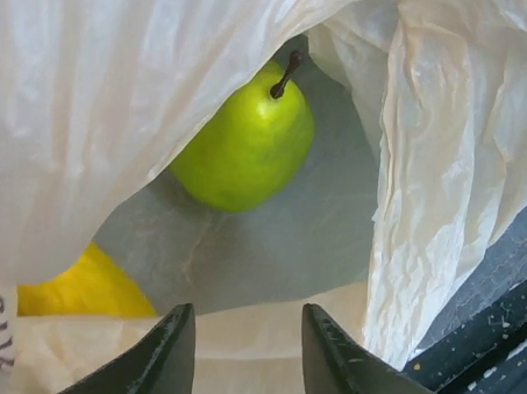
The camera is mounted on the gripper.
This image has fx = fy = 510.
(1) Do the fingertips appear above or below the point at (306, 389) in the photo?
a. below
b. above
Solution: b
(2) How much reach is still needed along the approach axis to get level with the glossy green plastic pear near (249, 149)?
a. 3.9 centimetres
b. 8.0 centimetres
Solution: b
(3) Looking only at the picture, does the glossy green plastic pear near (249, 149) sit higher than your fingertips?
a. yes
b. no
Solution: a
